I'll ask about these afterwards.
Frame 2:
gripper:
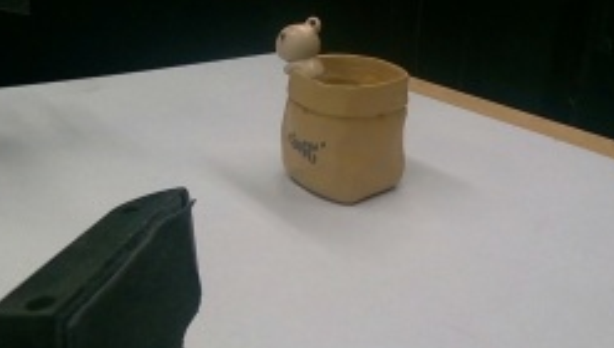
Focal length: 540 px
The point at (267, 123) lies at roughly 47.6cm from the camera.
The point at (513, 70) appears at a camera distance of 159.8cm.
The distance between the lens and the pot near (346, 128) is 31.8cm.
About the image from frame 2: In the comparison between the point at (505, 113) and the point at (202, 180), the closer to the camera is the point at (202, 180).
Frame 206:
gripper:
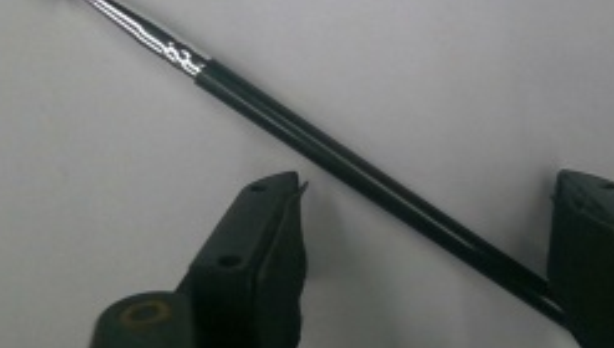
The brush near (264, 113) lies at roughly 10.3cm from the camera.
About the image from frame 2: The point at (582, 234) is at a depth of 30.2cm.
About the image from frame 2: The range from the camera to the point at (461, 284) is 26.2cm.
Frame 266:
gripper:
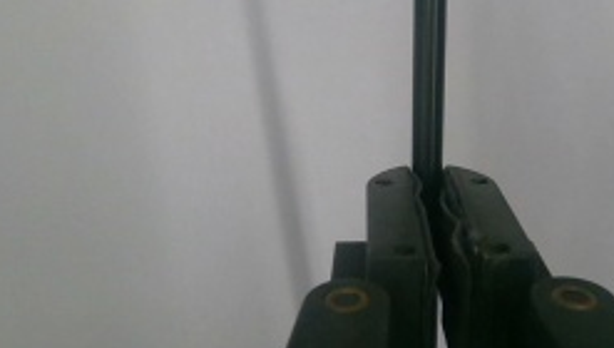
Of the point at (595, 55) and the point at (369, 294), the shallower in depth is the point at (369, 294).
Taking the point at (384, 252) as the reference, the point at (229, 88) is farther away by 10.4cm.
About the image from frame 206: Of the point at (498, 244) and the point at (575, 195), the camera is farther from the point at (498, 244).
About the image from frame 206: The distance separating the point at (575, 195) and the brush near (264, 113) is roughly 5.7cm.
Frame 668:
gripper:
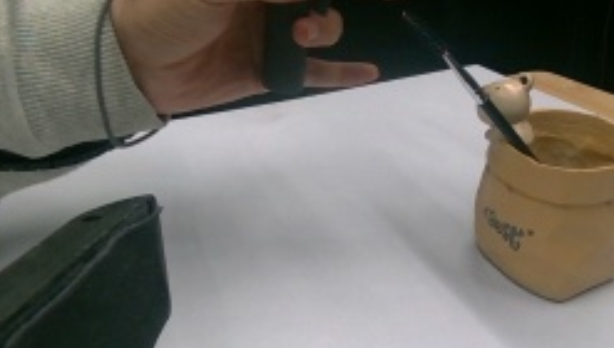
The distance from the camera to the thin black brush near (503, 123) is 25.6cm.
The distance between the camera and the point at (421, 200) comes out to 37.0cm.
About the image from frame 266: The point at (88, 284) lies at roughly 17.4cm from the camera.
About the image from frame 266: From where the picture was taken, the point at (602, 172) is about 16.6cm away.
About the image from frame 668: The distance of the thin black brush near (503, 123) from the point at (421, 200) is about 12.3cm.
